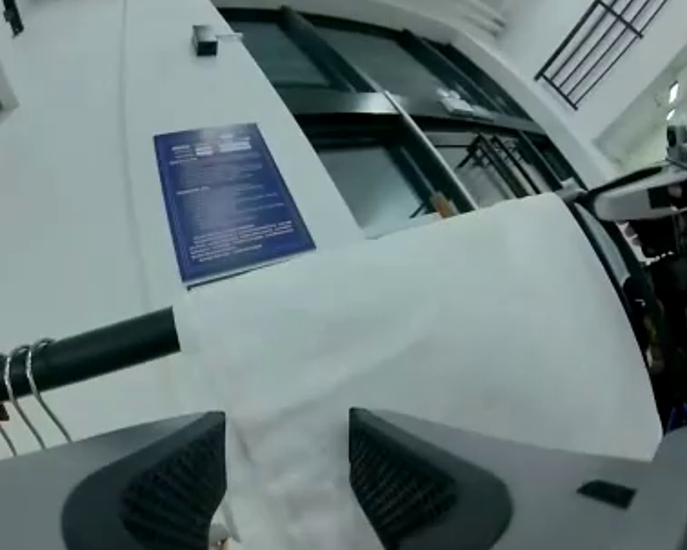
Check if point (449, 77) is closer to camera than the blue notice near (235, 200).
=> no
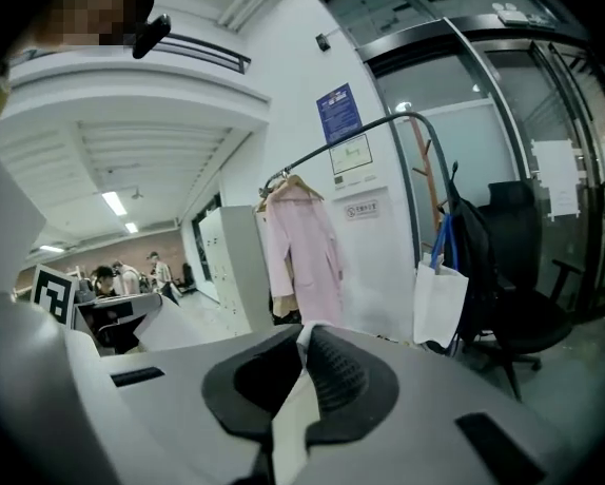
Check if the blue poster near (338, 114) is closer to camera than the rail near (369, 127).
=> no
